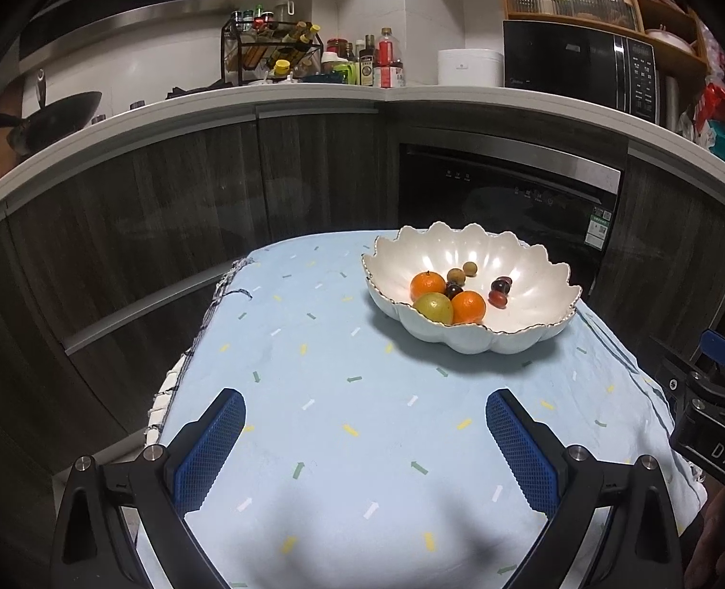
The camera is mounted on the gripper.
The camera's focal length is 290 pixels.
[INFO] the spot at x=532, y=269 distance from lens: 397 millimeters.
[INFO] the spot at x=384, y=289 distance from lens: 378 millimeters.
[INFO] the spot at x=525, y=137 distance from lens: 498 millimeters.
[INFO] the spot at x=257, y=209 distance from lens: 632 millimeters.
[INFO] the spot at x=195, y=516 distance from lens: 152 millimeters.
[INFO] the spot at x=313, y=222 distance from lens: 754 millimeters.
